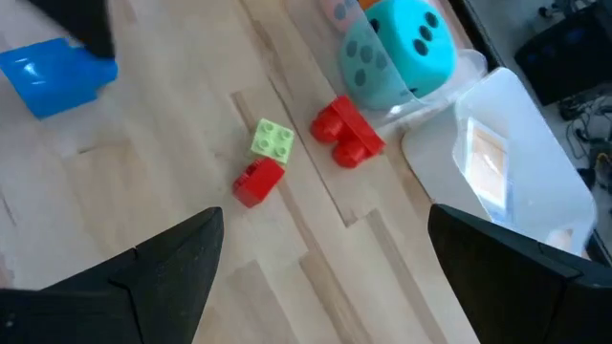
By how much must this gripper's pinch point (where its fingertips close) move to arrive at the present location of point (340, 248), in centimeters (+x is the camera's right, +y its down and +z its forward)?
(2.2, 5.2, 17.2)

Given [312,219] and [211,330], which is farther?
[312,219]

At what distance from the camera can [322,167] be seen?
0.296 metres

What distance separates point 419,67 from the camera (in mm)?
271

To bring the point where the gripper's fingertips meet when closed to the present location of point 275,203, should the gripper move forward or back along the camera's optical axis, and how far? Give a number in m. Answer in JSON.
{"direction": "forward", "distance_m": 0.156}

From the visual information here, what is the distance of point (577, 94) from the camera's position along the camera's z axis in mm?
1993

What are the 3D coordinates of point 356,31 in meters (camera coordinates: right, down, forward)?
(0.044, -0.121, 0.269)

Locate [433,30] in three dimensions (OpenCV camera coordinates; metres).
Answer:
(0.120, -0.131, 0.288)

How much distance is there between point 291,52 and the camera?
318 mm

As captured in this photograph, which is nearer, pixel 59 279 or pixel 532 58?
pixel 59 279

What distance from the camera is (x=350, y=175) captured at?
30.8cm

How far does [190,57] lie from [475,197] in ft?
0.957

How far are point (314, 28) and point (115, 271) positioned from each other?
32.8cm

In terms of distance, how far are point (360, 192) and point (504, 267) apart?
0.235 metres

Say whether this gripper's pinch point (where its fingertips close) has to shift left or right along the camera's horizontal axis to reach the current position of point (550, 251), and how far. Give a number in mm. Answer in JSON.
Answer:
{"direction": "right", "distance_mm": 46}

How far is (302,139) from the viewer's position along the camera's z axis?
0.295m

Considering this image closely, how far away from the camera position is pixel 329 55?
0.321 metres

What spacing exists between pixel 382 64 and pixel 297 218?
0.487 feet

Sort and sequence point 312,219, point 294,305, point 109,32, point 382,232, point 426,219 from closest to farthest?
point 109,32 → point 294,305 → point 312,219 → point 382,232 → point 426,219

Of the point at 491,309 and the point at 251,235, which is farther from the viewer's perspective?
the point at 251,235

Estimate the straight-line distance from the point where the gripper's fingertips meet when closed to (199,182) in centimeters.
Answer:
16.2

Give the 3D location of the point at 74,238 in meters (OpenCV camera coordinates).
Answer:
(-0.148, 0.044, 0.197)

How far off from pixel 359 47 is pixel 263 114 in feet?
0.339

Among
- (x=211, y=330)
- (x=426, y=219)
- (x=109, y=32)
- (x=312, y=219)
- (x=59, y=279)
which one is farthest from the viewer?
(x=426, y=219)

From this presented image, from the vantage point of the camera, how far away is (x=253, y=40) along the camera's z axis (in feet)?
0.987

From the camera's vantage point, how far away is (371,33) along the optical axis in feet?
0.844

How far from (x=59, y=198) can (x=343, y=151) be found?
0.217m
